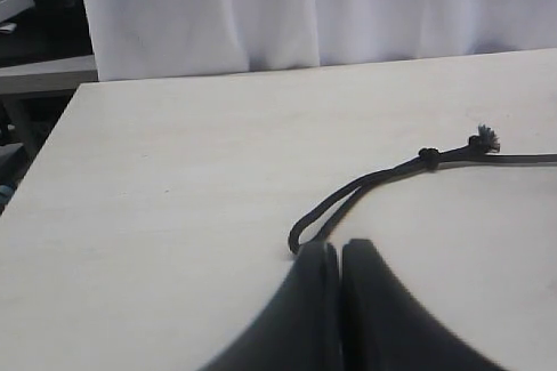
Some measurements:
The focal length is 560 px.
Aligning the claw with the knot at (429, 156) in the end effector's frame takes 3 inches right and 4 inches down.
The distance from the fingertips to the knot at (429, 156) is 15 inches.
